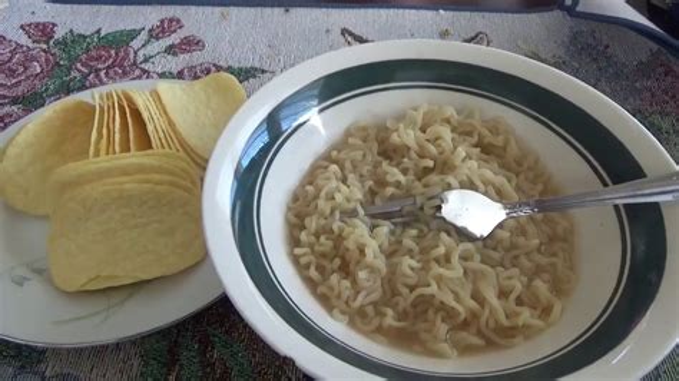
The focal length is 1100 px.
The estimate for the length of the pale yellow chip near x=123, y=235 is six centimetres.
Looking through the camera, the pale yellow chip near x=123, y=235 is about forty-five centimetres away.
